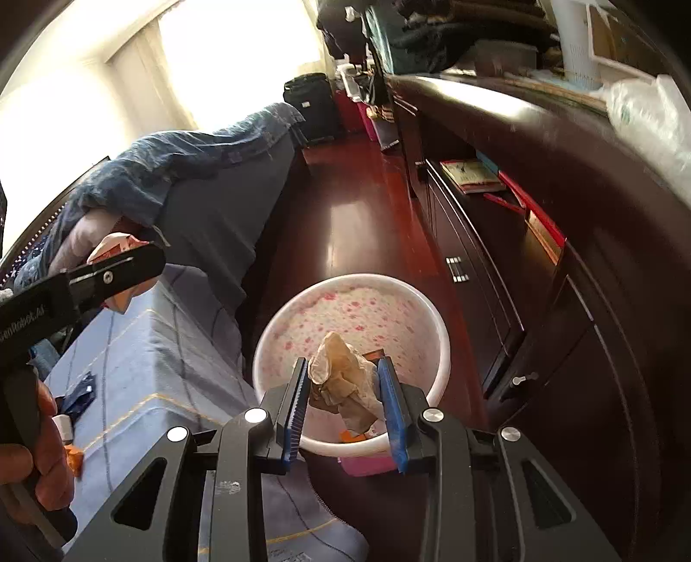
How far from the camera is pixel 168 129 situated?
2.187 meters

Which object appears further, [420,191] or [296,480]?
[420,191]

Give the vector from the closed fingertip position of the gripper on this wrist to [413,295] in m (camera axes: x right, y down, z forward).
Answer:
(0.083, -0.038, 0.175)

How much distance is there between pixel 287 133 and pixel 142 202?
53.71 inches

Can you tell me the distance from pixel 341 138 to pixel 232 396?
255.4cm

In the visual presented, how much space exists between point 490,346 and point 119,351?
0.611 metres

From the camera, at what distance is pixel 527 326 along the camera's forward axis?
29.3cm

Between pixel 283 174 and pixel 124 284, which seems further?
pixel 283 174

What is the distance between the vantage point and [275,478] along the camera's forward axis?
320mm

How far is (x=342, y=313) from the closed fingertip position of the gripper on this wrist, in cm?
26.1

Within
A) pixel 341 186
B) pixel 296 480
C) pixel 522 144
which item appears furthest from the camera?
pixel 341 186

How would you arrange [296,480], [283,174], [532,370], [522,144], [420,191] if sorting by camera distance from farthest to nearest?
1. [283,174]
2. [420,191]
3. [296,480]
4. [532,370]
5. [522,144]

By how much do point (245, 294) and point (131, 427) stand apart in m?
0.677

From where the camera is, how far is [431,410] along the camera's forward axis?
7.6 centimetres

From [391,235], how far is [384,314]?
785mm

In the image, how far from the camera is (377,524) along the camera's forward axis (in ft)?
1.401

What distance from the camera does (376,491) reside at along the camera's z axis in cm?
48.1

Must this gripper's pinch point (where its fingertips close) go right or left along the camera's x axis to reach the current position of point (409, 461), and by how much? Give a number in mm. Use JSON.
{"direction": "right", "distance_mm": 18}

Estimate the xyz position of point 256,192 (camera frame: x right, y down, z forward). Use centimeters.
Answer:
(-37.0, -45.7, 105.0)

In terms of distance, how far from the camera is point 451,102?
31.3 centimetres

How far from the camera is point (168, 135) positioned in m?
0.545

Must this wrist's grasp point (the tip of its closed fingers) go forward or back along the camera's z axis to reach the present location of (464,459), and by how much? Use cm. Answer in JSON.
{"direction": "back", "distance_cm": 7.5}

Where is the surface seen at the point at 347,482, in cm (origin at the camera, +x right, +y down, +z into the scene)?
(1.5, 43.3, 51.3)

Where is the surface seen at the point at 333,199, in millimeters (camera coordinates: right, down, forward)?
(-46, -561, 1447)

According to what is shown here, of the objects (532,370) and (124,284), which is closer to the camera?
(124,284)

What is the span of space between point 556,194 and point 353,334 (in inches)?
13.82

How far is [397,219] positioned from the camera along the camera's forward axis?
116.0 centimetres
